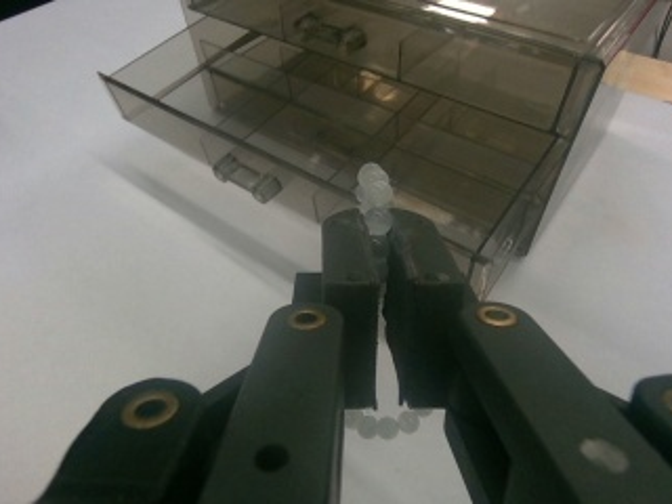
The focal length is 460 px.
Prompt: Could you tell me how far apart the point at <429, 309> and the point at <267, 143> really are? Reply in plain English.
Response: The vector from the point at <429, 309> to the point at <267, 143> has a length of 24.0 cm.

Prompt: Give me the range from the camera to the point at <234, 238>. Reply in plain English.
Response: The camera is separated from the point at <234, 238> by 25.0 cm.

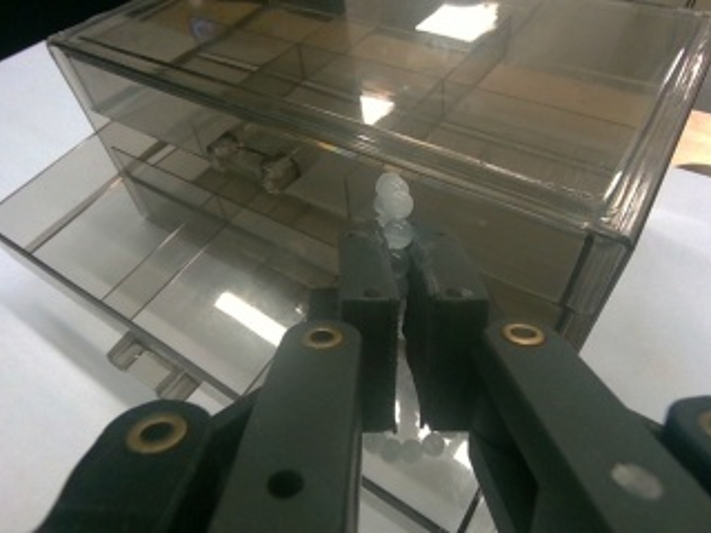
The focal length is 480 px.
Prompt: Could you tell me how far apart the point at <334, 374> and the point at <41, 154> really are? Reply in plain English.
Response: The vector from the point at <334, 374> to the point at <41, 154> has a length of 36.2 cm.

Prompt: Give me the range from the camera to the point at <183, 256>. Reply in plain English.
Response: The camera is separated from the point at <183, 256> by 26.0 cm.

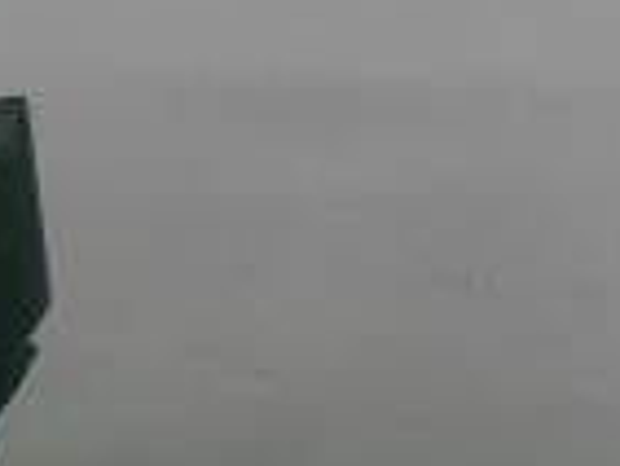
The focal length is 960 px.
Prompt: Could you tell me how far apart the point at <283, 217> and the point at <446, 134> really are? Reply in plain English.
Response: The vector from the point at <283, 217> to the point at <446, 134> has a length of 3.2 cm.

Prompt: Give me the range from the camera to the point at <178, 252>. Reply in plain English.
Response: The camera is separated from the point at <178, 252> by 14.8 cm.

